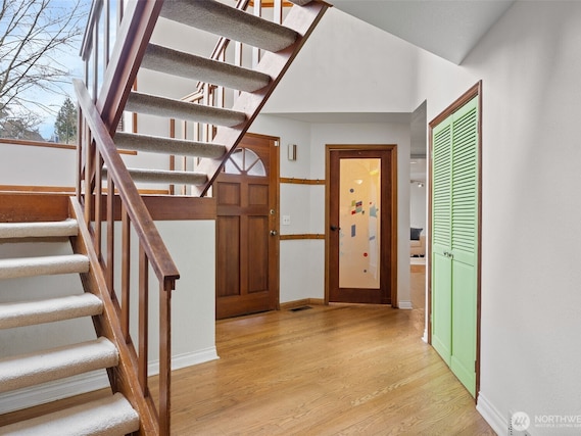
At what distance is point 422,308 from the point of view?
4.57 metres

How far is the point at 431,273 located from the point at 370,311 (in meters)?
1.28

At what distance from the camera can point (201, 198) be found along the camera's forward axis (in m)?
2.84

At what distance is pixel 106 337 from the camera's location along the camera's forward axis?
185 centimetres

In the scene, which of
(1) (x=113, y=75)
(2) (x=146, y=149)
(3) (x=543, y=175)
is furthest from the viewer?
(2) (x=146, y=149)

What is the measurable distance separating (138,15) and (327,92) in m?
2.72

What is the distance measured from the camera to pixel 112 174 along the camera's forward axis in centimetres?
172

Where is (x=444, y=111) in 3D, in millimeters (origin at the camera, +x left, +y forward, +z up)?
(-1184, 2922, 817)

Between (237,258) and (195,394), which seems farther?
(237,258)

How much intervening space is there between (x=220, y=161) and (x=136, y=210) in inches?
47.8

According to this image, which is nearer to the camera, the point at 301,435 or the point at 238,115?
the point at 301,435

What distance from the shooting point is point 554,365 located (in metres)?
1.56

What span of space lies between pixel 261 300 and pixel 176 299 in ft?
5.60

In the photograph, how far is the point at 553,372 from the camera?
1.57m

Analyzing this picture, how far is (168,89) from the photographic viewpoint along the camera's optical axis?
3712 mm

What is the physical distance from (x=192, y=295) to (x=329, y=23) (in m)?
3.34

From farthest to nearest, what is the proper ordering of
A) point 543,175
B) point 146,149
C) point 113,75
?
point 146,149, point 113,75, point 543,175

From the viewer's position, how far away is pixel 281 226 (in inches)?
178

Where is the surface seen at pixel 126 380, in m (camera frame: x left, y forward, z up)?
(0.74, 1.67, -0.73)

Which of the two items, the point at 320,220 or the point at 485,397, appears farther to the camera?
the point at 320,220

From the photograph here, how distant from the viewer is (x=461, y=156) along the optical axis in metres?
2.61

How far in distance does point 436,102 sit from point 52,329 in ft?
10.7

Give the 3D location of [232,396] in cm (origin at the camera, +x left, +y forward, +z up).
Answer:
(36, 232, -111)
